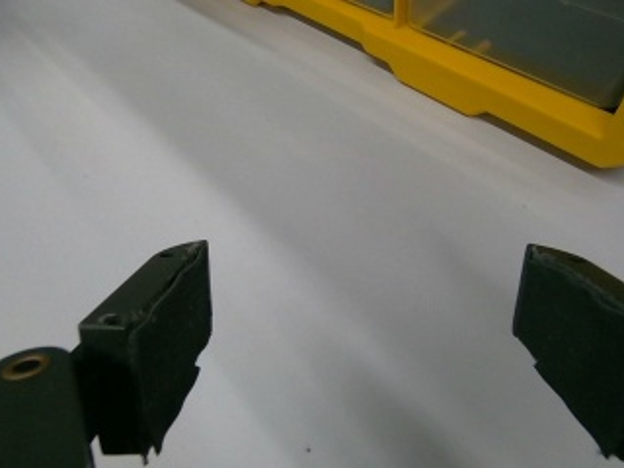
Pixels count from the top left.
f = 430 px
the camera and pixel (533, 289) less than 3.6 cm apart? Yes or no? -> no
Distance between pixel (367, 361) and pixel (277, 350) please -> 36 mm
